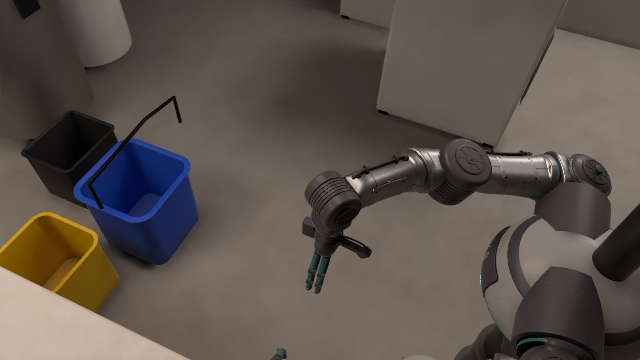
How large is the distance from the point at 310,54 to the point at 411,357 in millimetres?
2041

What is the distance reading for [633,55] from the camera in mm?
3162

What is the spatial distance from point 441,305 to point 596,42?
93.50 inches

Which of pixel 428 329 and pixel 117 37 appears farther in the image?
pixel 117 37

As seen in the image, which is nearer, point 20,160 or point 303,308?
point 303,308

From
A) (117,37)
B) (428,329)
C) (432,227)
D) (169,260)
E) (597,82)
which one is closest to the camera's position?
(428,329)

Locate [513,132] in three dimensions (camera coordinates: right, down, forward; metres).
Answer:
(1.083, -0.266, 2.653)

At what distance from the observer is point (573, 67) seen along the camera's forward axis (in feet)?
10.015

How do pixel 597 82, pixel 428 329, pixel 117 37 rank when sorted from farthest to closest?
pixel 597 82 → pixel 117 37 → pixel 428 329

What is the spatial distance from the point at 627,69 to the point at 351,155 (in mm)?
1994

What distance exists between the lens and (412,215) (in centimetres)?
226.7

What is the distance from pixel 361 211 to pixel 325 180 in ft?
5.418

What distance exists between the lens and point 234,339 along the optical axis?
6.095 ft

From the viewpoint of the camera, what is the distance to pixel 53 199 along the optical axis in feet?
7.359

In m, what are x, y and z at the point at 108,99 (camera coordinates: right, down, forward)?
(-1.201, -0.457, 2.692)

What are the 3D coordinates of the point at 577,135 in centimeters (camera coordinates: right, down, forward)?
(144.4, -24.9, 265.8)

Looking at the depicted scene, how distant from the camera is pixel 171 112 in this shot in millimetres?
2646

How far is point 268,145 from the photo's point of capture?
8.257 feet

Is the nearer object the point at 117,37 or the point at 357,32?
the point at 117,37

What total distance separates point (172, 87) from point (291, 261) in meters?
1.356

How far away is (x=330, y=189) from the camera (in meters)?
0.627

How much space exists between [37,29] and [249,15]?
4.989 ft

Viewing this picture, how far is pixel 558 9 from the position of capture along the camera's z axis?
192.0 centimetres
